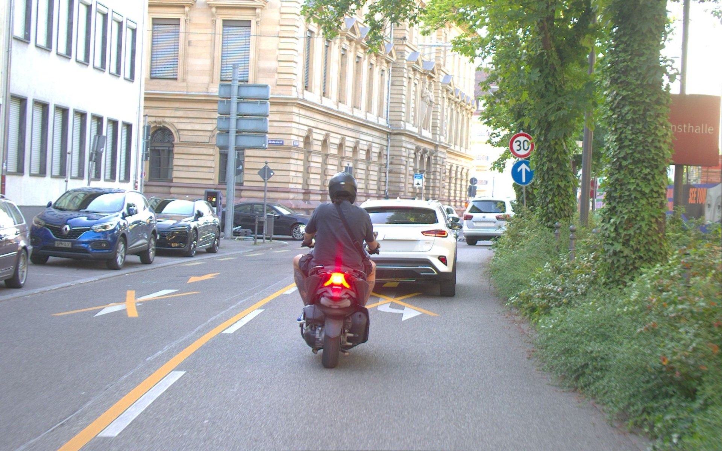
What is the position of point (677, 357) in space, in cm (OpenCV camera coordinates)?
(200, 85, 807)

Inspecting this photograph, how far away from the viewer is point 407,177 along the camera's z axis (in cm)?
7862

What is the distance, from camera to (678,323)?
9.33 metres

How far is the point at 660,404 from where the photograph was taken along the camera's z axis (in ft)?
27.2

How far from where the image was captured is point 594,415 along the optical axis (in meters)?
9.01

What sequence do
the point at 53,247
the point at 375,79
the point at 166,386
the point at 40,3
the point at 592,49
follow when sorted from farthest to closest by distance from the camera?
the point at 375,79
the point at 40,3
the point at 53,247
the point at 592,49
the point at 166,386

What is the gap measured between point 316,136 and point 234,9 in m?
6.84

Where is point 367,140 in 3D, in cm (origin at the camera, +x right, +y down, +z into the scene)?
(51, -435, 6995)

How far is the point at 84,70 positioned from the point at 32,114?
431cm

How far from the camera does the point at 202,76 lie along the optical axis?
191 ft

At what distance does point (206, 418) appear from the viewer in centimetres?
875

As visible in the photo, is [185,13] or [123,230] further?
[185,13]

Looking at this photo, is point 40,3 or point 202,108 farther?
point 202,108

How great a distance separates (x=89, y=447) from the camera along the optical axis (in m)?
7.68

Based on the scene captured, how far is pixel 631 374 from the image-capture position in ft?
28.2

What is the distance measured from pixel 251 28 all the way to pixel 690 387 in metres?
51.3

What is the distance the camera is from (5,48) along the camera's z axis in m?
31.4

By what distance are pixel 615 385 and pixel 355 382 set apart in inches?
90.6

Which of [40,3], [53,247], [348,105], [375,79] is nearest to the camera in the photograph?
[53,247]

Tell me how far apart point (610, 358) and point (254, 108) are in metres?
36.2

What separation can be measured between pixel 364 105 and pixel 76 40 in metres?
32.8

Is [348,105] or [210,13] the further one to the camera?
[348,105]

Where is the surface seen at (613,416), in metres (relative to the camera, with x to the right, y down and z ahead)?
(1.79, 1.37, 9.05)
